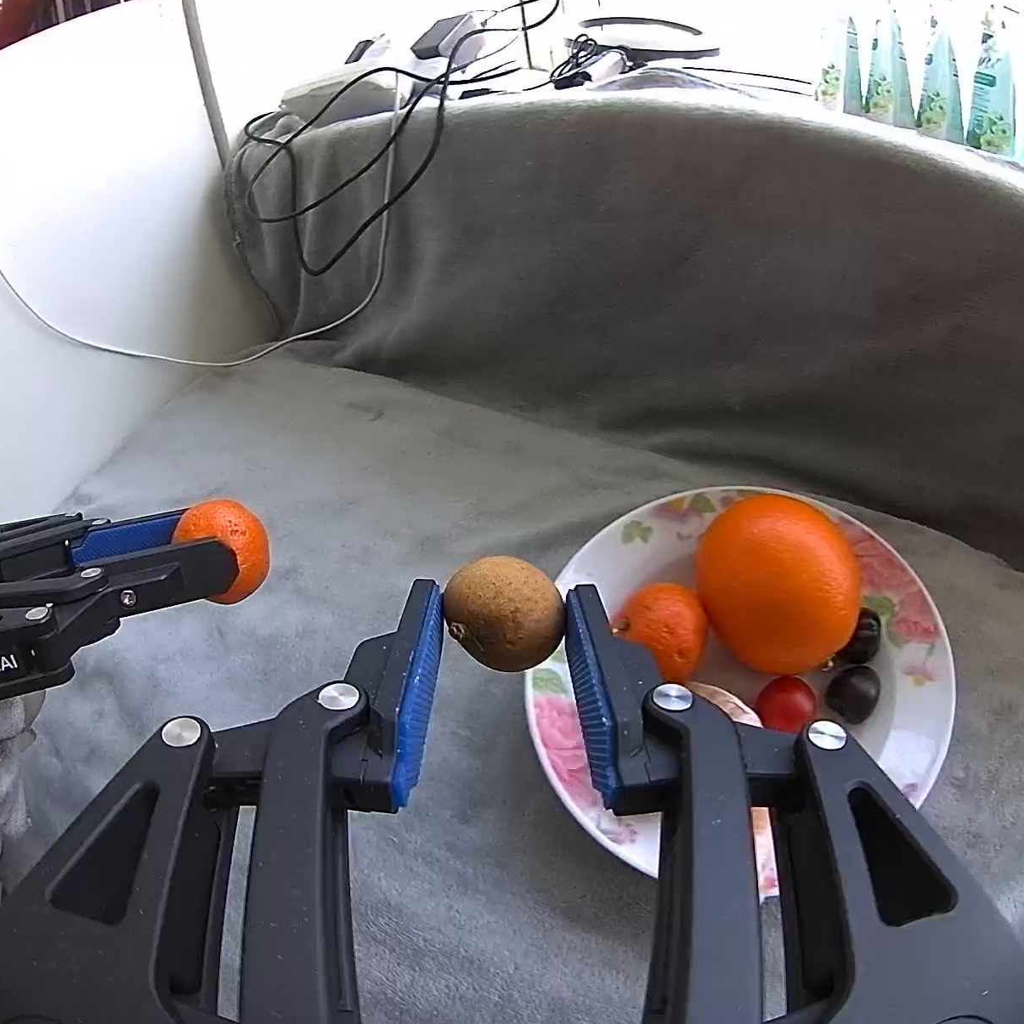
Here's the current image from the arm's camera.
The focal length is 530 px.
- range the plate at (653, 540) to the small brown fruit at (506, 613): 13cm.
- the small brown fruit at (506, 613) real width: 3cm.
